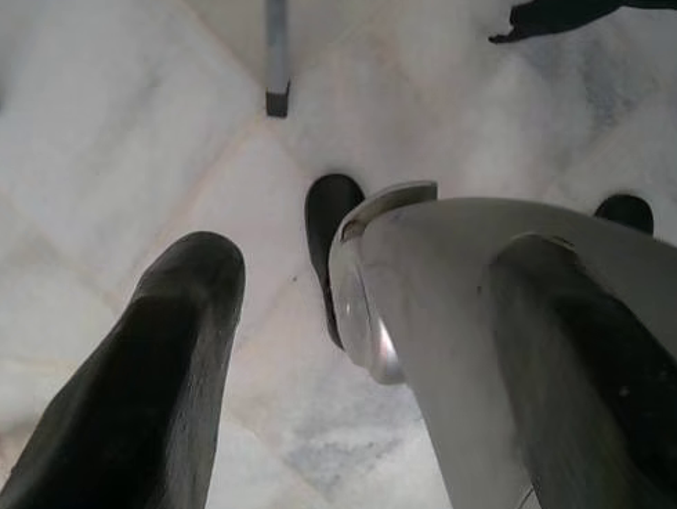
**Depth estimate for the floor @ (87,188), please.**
59.2 cm

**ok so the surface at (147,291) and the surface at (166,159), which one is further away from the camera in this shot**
the surface at (166,159)

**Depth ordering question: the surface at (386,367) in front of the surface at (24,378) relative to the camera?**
yes

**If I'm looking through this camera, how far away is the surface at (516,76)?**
60.9 cm

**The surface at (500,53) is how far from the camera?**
60.4 cm

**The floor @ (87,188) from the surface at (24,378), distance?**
23.2 cm

